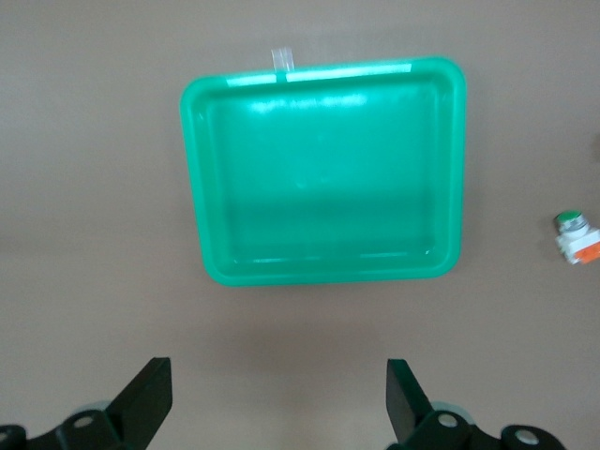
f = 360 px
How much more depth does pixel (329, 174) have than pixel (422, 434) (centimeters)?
Looks like 36.9 centimeters.
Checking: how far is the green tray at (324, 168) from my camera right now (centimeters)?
About 46.6 centimeters.
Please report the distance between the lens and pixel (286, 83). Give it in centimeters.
Maybe 42.4 centimeters.
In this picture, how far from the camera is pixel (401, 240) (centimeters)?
Roughly 48.4 centimeters.
